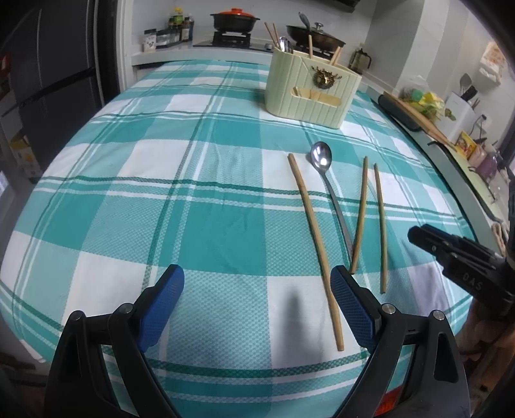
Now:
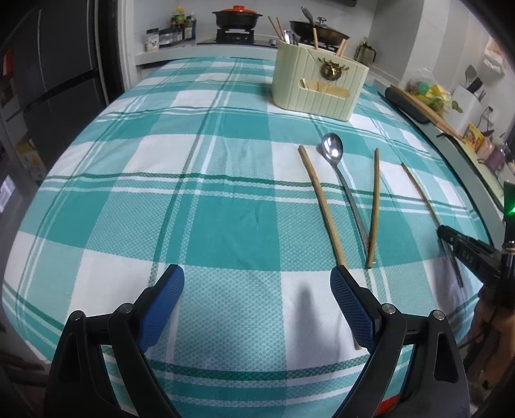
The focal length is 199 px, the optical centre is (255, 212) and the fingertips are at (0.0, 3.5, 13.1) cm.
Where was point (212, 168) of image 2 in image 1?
[203, 175]
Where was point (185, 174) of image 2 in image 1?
[178, 180]
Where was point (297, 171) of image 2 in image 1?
[286, 179]
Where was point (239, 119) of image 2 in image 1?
[232, 126]
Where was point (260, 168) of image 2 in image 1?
[249, 176]
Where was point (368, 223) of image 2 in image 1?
[353, 230]
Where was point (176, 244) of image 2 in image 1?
[169, 248]
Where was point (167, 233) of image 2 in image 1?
[160, 238]
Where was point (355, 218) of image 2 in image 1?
[341, 225]
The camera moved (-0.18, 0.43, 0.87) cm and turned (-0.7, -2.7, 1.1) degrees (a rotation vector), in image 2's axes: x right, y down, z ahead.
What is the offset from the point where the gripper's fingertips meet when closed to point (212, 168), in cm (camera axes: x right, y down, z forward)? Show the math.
Match in image 1: (203, 175)
Lens distortion: small
With the camera's turn undone = (203, 175) rotated by (0.7, 2.7, -1.1) degrees = (212, 174)
Shift in y = 174 - 168 = 6 px, too small to triangulate
Depth by eye ≈ 20.6 cm
Right of the camera ≈ -4.7 cm
Down from the camera ≈ -4.7 cm
From the fingertips = (right, down, depth) - fingertips = (-4.7, -4.7, 20.6) - (0.0, 3.5, 13.1) = (-4.7, -8.2, 7.5) cm
If I closed now, would that point be between the fingertips? no
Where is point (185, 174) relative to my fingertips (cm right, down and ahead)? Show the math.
Match in image 1: (178, 180)
Lens distortion: small
With the camera's turn undone = (178, 180) rotated by (0.7, 2.7, -1.1) degrees = (188, 179)
Shift in y = 179 - 174 = 5 px, too small to triangulate
Depth by eye ≈ 19.8 cm
Right of the camera ≈ -7.4 cm
Down from the camera ≈ -4.1 cm
From the fingertips = (right, down, depth) - fingertips = (-7.4, -4.1, 19.8) - (0.0, 3.5, 13.1) = (-7.4, -7.6, 6.7) cm
If I closed now, would that point be between the fingertips? no
